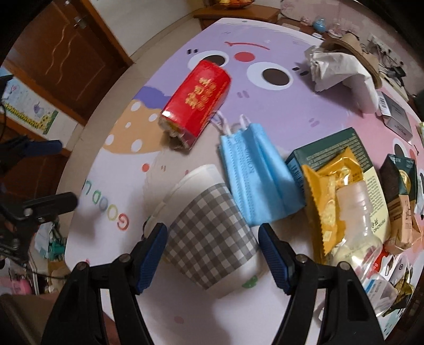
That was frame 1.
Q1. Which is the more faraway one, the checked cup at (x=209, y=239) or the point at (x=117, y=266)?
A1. the checked cup at (x=209, y=239)

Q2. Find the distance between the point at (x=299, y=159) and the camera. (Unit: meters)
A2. 0.117 meters

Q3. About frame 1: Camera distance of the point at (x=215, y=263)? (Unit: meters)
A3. 0.099 meters

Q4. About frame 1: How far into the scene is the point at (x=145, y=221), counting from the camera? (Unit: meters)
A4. 0.162 meters

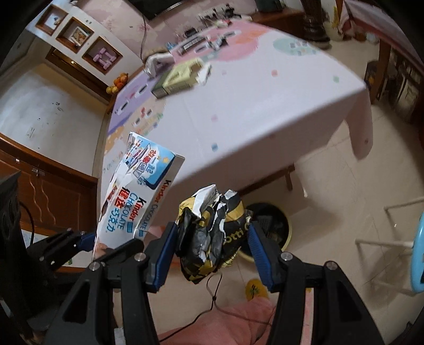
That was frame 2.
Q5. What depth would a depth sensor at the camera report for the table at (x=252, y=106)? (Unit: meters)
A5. 0.236 meters

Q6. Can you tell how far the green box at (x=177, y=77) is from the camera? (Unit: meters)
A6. 0.318 meters

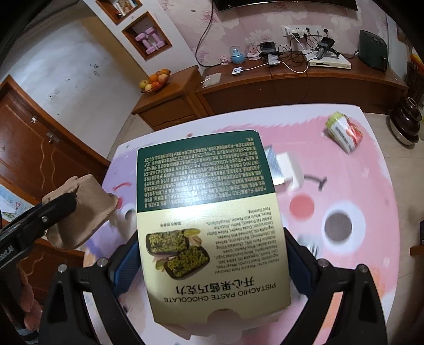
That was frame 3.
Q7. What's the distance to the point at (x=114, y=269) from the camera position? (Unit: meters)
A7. 0.063 meters

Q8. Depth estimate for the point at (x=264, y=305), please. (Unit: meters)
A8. 0.068 meters

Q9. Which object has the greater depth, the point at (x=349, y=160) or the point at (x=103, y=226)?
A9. the point at (x=103, y=226)

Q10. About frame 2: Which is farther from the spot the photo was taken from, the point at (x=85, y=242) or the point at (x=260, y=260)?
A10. the point at (x=85, y=242)

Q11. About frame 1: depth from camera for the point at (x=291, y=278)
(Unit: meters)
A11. 0.064 meters

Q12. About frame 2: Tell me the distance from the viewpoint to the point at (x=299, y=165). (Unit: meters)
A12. 0.782 meters

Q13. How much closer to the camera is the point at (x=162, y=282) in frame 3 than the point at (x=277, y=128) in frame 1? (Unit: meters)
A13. 0.087 meters

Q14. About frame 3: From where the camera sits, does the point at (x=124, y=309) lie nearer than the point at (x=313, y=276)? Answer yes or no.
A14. no

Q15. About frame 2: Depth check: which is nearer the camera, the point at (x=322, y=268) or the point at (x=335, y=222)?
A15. the point at (x=322, y=268)

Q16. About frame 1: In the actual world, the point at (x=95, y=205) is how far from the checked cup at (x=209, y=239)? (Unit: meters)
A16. 0.177 meters

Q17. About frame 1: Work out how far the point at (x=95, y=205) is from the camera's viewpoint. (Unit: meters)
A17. 0.180 meters

